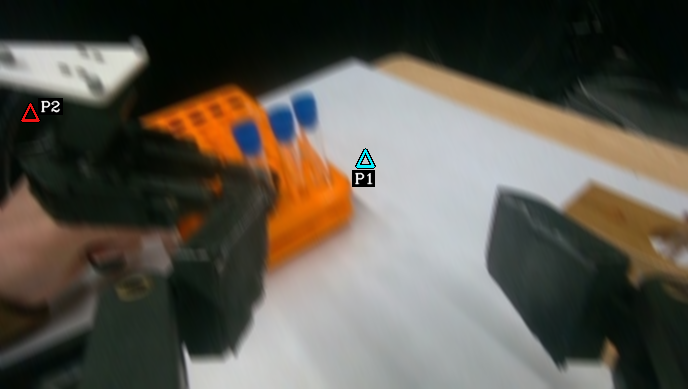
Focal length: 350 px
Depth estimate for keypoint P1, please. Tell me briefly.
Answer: The scene depth at keypoint P1 is 0.37 m.
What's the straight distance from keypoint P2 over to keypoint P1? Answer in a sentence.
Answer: A string stretched from keypoint P2 to keypoint P1 would measure 0.26 m.
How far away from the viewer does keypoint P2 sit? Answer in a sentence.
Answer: The camera sees keypoint P2 at a depth of 0.18 m.
